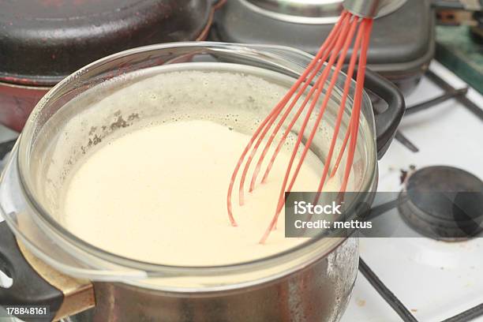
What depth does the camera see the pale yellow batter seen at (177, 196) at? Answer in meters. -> 0.545 m.
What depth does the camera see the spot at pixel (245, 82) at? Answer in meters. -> 0.593 m.
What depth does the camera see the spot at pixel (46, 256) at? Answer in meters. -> 0.448 m.
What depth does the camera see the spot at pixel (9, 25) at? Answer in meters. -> 0.601 m.
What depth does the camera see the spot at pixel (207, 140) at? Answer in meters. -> 0.593 m.
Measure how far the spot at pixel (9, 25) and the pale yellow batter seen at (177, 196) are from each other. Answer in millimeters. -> 164 mm.
